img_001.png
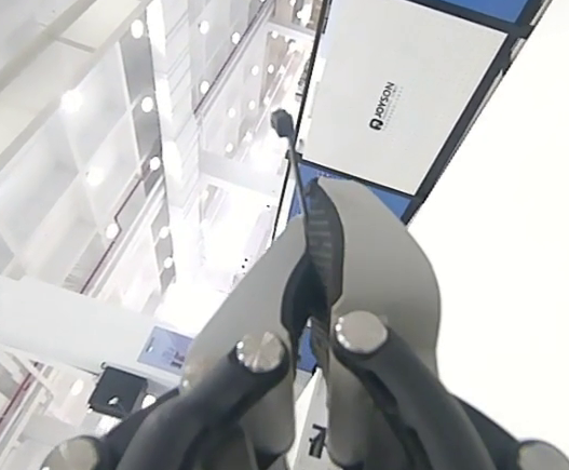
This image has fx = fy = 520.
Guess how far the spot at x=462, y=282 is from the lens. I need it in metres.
0.45 meters
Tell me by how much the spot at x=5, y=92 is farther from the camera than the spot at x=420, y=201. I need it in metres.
3.16 meters
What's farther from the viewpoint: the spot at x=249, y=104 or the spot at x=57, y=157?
The spot at x=249, y=104
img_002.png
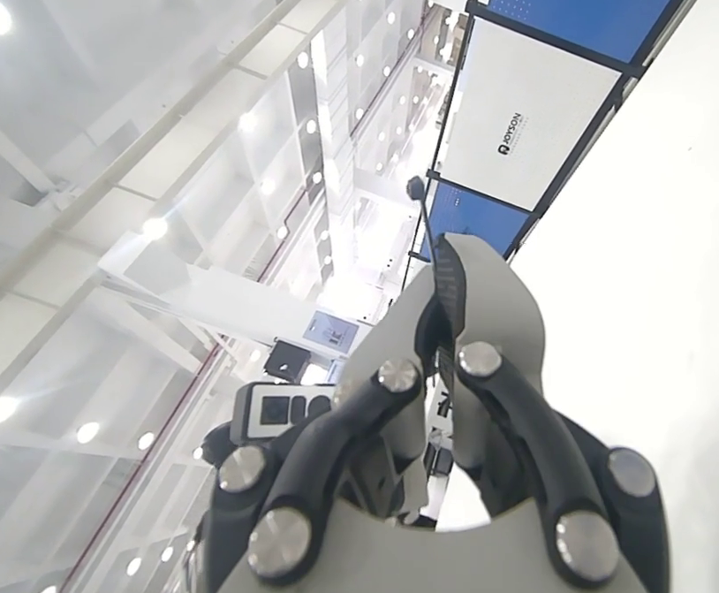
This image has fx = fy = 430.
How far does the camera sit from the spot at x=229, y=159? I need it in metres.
7.14 meters
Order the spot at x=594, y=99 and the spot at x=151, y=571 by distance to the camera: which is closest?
The spot at x=594, y=99
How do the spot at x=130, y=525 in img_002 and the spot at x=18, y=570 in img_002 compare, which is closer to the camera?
The spot at x=18, y=570 in img_002
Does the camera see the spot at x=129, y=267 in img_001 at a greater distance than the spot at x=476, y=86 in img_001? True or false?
True
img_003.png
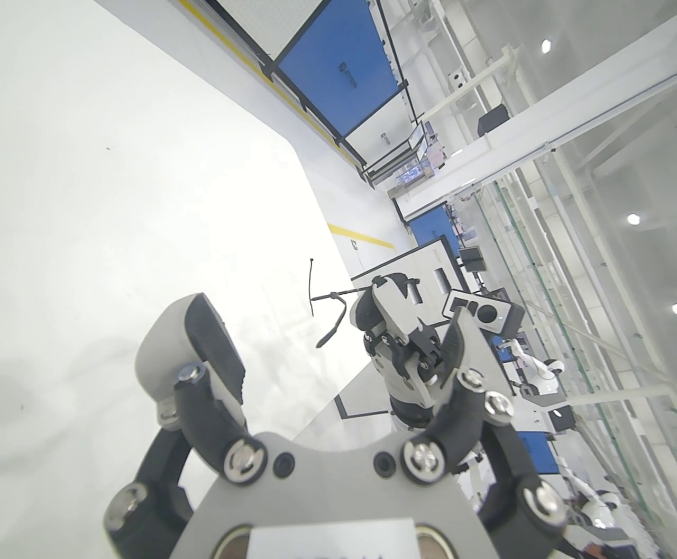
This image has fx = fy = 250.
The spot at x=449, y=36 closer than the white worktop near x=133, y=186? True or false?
False
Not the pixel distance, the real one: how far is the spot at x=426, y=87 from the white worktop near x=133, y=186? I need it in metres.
5.05 meters
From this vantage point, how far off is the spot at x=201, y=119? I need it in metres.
0.36 meters
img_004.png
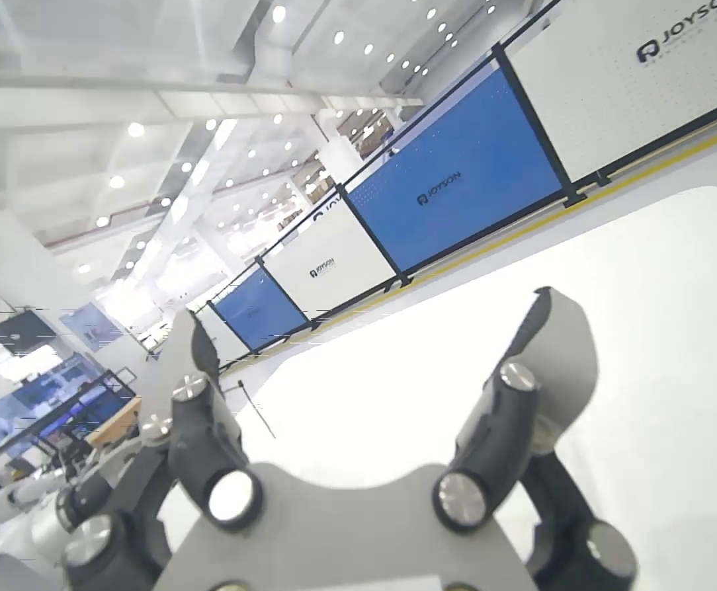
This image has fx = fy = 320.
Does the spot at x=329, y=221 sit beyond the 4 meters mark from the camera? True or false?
False
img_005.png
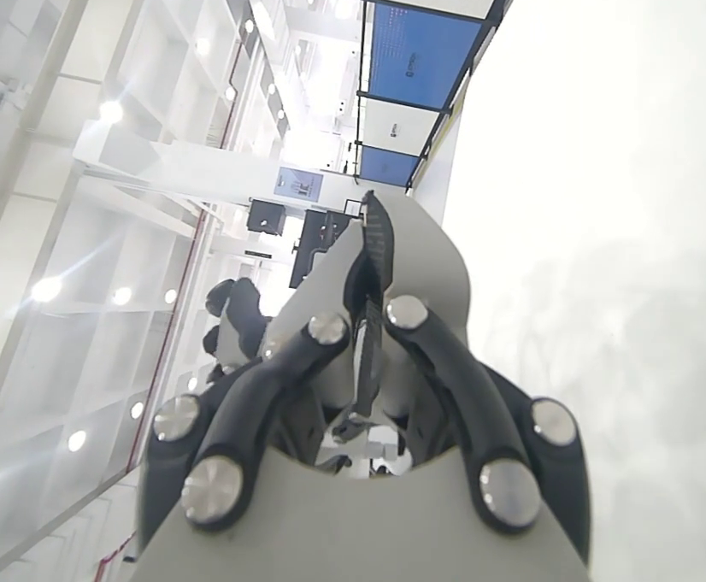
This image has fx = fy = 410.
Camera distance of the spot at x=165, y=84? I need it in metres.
6.17 meters
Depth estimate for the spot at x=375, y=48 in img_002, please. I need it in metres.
8.04 meters
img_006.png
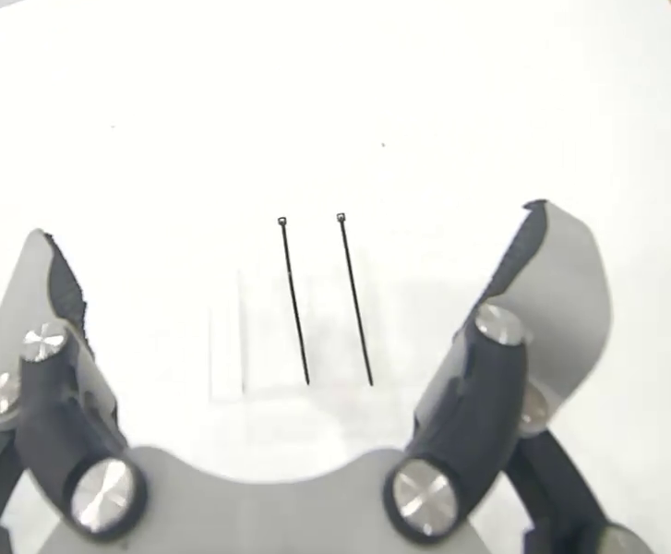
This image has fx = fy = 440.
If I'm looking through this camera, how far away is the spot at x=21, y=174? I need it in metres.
0.34 meters
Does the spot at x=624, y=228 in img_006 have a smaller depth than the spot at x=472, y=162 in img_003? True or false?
True
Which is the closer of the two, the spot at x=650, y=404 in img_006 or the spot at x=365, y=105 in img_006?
The spot at x=650, y=404 in img_006
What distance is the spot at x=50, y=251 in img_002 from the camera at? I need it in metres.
5.92 meters
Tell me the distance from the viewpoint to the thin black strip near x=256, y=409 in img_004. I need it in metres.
0.72 meters
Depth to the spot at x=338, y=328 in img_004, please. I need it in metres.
2.87 meters
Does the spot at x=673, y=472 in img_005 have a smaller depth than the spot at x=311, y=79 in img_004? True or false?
True
